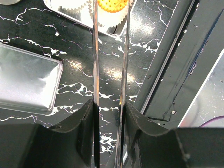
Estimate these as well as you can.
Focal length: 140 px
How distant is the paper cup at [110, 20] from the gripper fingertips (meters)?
0.142
